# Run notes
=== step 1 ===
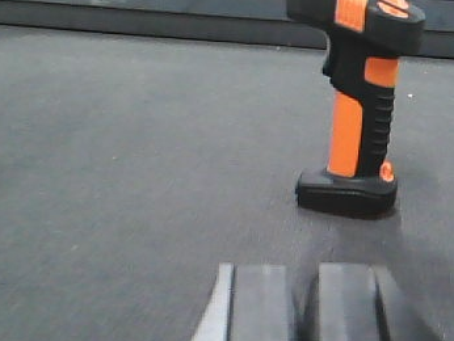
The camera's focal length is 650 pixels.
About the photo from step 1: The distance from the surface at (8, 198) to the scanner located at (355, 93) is 28 cm.
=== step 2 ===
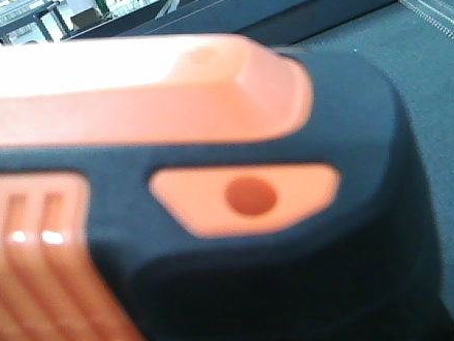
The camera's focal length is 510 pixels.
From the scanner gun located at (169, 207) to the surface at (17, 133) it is 2 cm.
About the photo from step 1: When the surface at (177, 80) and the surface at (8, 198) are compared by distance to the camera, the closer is the surface at (8, 198).
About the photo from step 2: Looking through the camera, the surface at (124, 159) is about 6 cm away.
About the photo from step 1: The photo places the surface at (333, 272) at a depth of 11 cm.
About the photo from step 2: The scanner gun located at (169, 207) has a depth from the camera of 6 cm.
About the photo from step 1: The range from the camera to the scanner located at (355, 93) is 47 cm.
